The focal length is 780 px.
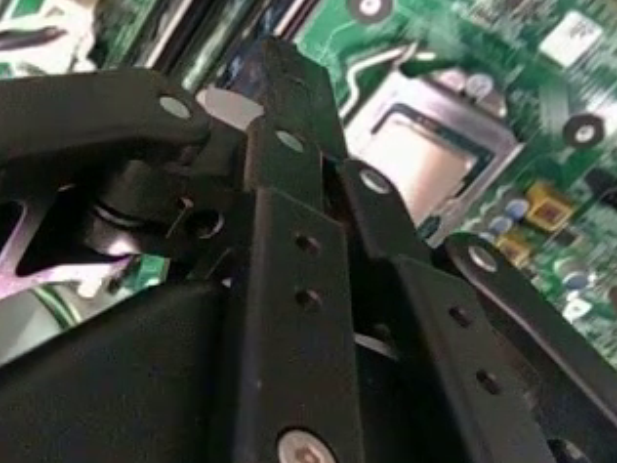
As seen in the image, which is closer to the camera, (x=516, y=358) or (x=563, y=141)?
(x=516, y=358)

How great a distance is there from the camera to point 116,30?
19.8 centimetres

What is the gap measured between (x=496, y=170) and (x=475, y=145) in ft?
0.035

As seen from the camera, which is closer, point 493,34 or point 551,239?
point 493,34

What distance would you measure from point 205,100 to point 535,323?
0.065m

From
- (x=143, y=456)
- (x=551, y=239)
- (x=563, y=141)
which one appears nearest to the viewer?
(x=143, y=456)

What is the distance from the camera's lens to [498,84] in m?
0.217

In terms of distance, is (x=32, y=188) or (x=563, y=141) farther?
(x=563, y=141)

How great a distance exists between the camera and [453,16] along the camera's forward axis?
204mm

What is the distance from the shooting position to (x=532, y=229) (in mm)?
249

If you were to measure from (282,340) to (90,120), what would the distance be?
4.4 centimetres

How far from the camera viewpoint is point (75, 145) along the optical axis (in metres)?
0.098

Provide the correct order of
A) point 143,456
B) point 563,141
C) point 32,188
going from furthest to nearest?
1. point 563,141
2. point 32,188
3. point 143,456

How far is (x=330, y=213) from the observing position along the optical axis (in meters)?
0.127

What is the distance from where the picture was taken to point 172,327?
0.274 ft

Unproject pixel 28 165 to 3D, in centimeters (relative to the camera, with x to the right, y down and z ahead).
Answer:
(-3.4, -0.8, 9.2)

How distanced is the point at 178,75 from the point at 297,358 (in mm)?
141

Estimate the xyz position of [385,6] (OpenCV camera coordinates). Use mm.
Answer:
(20, -59, 200)

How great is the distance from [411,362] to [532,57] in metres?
0.141

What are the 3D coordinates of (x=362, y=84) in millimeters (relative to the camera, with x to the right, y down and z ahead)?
(15, -41, 213)

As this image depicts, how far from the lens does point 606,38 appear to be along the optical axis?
210 mm

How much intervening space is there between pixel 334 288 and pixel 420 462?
0.067 ft

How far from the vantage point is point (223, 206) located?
0.120m
